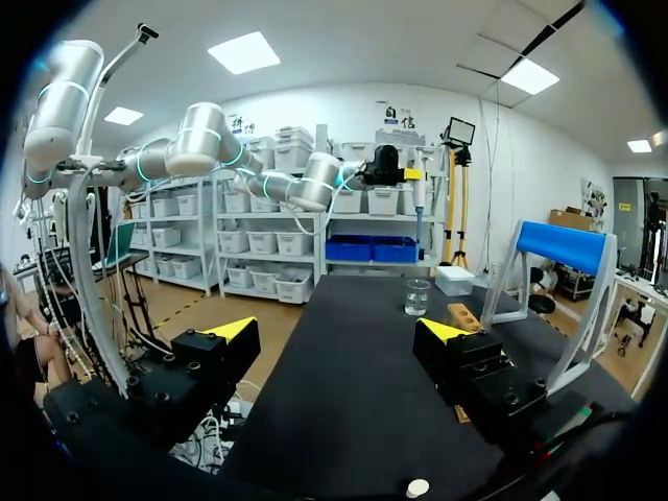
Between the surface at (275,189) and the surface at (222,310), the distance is 6.0 feet.
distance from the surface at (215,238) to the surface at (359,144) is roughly 5.9 feet
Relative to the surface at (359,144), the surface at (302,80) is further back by 1.2 feet.
